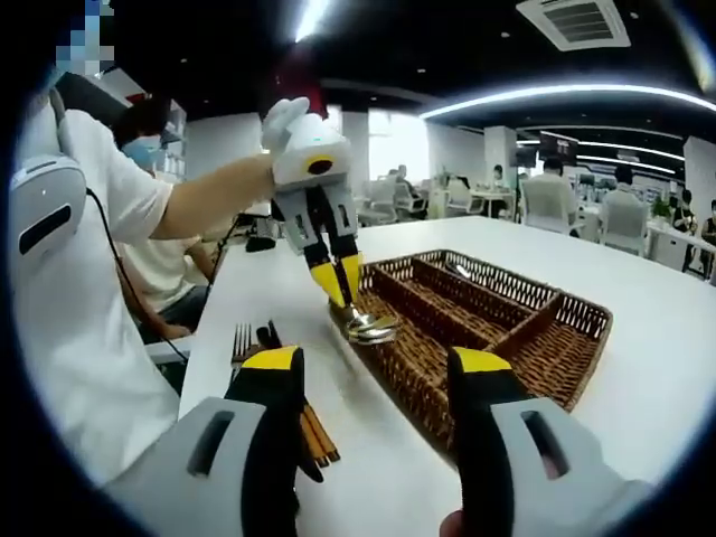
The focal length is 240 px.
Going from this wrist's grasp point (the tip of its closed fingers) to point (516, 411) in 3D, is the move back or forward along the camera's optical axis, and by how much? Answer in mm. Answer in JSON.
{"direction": "back", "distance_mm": 75}

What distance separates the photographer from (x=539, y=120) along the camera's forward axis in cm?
368.8

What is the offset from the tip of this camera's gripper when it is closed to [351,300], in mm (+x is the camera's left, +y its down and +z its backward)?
(30, -9, -102)

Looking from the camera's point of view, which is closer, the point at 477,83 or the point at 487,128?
the point at 477,83

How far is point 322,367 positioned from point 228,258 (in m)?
0.536

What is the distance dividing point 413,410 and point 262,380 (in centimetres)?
14.6

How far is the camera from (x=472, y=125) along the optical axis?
4784mm

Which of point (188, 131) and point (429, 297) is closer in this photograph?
point (429, 297)

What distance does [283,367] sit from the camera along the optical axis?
88 mm

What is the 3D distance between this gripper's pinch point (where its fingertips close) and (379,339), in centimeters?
5.0

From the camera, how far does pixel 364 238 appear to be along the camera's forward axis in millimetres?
782

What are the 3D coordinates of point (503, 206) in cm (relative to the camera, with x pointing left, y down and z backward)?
(-254.1, -89.2, -397.6)

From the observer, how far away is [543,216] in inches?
65.15

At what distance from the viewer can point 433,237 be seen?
0.777m

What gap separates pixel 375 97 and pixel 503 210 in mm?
3384

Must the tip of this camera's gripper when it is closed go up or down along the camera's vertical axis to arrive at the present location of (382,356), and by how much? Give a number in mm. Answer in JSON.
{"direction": "down", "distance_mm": 43}

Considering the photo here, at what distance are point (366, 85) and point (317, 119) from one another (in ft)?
13.813

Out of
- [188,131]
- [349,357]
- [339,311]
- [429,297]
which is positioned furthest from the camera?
[188,131]

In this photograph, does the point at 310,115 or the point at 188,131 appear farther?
the point at 188,131

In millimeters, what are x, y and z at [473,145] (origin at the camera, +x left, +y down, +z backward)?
(-2560, -2674, -5101)

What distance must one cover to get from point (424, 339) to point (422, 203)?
412.1cm

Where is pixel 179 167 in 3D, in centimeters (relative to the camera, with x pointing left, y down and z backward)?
(305.7, -136.6, -266.5)

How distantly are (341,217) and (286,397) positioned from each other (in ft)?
0.618

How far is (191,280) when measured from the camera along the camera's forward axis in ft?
2.746

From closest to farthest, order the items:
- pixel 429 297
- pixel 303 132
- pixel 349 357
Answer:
pixel 303 132, pixel 349 357, pixel 429 297

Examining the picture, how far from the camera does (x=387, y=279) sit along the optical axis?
1.161 feet

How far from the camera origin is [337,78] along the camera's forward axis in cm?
310.0
